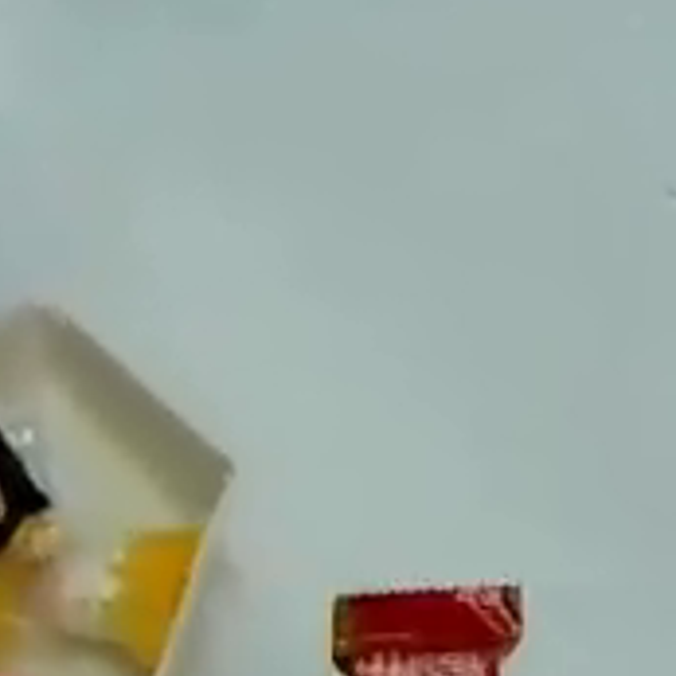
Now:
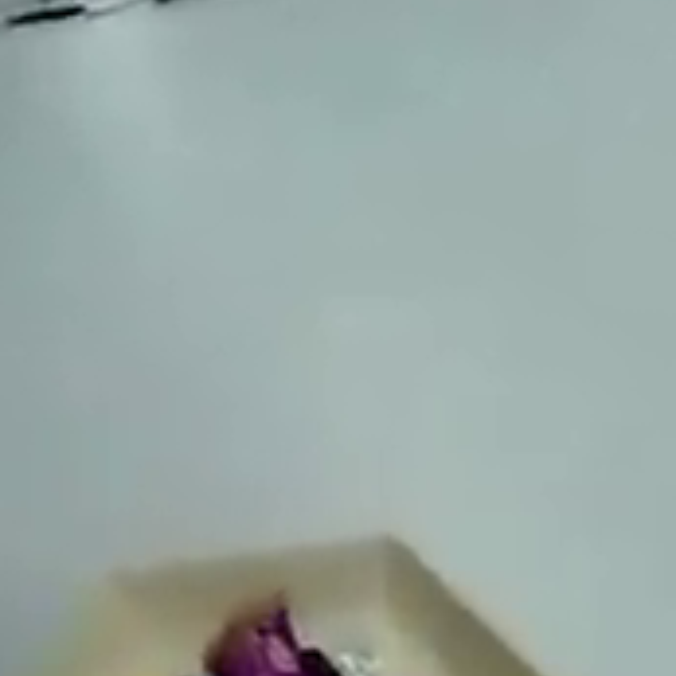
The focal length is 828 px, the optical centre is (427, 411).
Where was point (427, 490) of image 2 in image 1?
[114, 276]
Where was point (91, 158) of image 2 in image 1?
out of view
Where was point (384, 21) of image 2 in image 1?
out of view
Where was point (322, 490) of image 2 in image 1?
[20, 290]
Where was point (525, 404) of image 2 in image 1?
[217, 193]
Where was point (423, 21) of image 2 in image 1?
out of view
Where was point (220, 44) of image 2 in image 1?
out of view
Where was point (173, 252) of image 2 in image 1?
out of view
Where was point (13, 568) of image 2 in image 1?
out of view
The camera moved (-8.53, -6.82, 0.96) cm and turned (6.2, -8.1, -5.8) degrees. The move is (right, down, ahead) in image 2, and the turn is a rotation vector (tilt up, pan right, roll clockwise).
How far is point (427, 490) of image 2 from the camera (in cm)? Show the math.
In image 1: (114, 276)
Lens distortion: too large to triangulate
Depth by eye ≈ 36.3 cm
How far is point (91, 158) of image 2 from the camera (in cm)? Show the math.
In image 1: out of view, so can't triangulate
Depth by eye ≈ 62.3 cm
